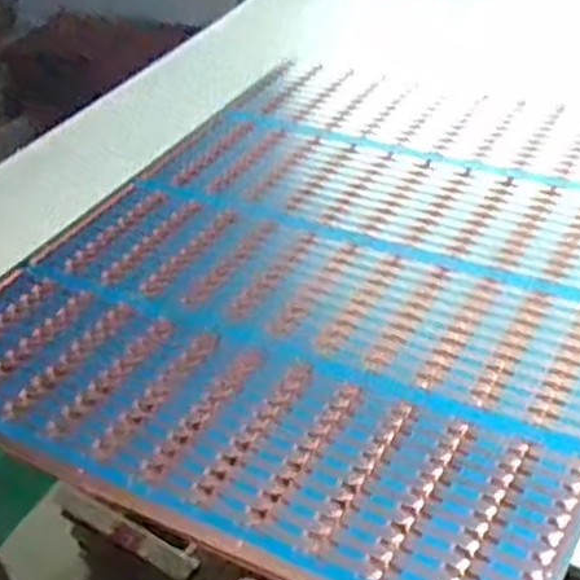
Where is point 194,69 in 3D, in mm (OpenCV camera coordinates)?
(-92, -215, 858)

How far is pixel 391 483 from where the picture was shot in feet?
1.384

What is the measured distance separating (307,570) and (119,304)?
0.797 feet

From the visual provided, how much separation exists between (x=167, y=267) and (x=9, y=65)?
1.649 m

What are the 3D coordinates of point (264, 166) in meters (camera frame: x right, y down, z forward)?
(-0.019, -0.097, 0.686)

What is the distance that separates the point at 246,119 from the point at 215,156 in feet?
0.190

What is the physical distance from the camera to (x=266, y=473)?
17.28 inches

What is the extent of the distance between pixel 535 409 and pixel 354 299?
14.1 centimetres

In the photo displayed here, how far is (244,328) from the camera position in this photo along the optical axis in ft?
1.736

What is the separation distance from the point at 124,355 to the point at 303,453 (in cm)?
14.0

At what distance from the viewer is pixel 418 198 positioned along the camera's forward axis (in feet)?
2.054

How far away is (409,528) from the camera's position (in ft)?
1.310

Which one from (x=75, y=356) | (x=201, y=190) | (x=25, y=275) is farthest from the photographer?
(x=201, y=190)

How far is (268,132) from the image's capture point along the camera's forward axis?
726 millimetres

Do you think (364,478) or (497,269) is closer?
(364,478)

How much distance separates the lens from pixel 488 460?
16.79 inches

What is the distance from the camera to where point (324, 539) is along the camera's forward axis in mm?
402

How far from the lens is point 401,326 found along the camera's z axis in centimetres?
52.1

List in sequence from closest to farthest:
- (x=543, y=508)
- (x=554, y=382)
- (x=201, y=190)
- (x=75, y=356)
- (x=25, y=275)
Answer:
1. (x=543, y=508)
2. (x=554, y=382)
3. (x=75, y=356)
4. (x=25, y=275)
5. (x=201, y=190)

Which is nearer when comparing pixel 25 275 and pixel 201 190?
pixel 25 275

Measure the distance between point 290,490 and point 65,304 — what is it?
21.9cm

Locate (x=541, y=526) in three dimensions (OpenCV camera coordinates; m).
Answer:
(0.116, 0.109, 0.391)

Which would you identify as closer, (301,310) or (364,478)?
(364,478)
